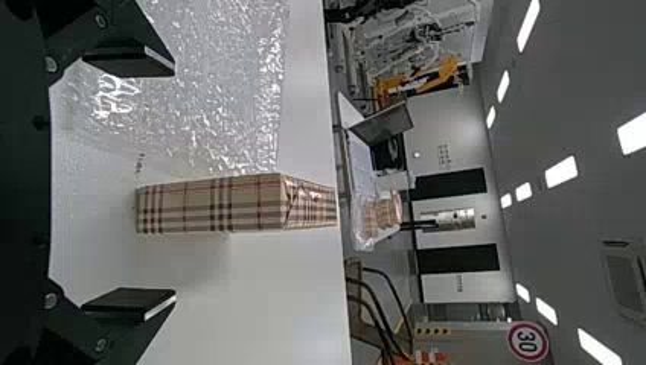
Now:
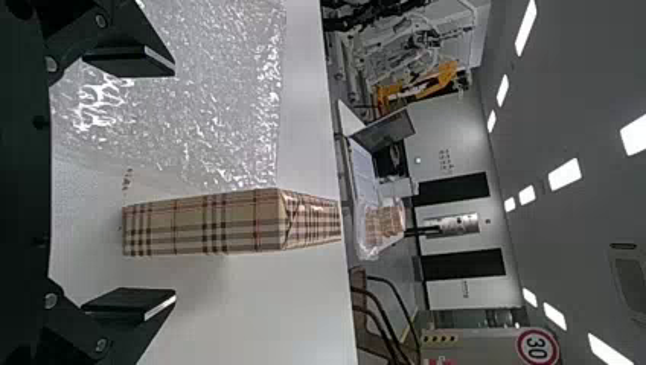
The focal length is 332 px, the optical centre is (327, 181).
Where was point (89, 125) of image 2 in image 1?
[108, 112]
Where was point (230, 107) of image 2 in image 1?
[234, 97]
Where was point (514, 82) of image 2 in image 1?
[514, 79]
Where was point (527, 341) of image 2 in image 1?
[518, 335]
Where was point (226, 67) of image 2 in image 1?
[231, 59]
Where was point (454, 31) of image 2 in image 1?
[456, 25]
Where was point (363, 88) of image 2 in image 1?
[363, 81]
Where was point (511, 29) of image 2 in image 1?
[513, 25]
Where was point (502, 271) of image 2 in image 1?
[496, 266]
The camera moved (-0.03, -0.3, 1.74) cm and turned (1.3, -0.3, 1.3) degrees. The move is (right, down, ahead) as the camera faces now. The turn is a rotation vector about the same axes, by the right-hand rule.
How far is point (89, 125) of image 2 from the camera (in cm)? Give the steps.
In image 1: (108, 112)
Lens distortion: small
Corrected for the turn = (108, 112) rotated by (-1.3, 0.3, -1.3) degrees = (110, 125)
Disparity in x = 110 - 89 = 21 px
Pixels from centre = 110 - 327 = -217 px
Depth = (focal length * move right - pixels from centre * move ahead) / disparity = (332 * (-0.03) - (-217) * 1.74) / 21 = (-9.96 - (-377.58)) / 21 = 367.62 / 21 = 17.5 cm
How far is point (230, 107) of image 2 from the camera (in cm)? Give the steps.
In image 1: (234, 97)
Lens distortion: small
Corrected for the turn = (234, 97) rotated by (-1.3, 0.3, -1.3) degrees = (235, 107)
Disparity in x = 235 - 230 = 5 px, too small to triangulate
Depth by eye: about 31.9 cm
